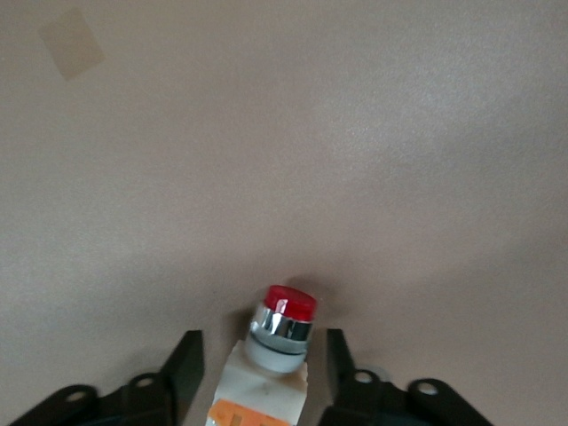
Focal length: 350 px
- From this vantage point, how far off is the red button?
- 14.8 cm
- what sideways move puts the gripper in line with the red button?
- right by 1.2 cm
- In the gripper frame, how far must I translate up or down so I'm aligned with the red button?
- up by 2.7 cm
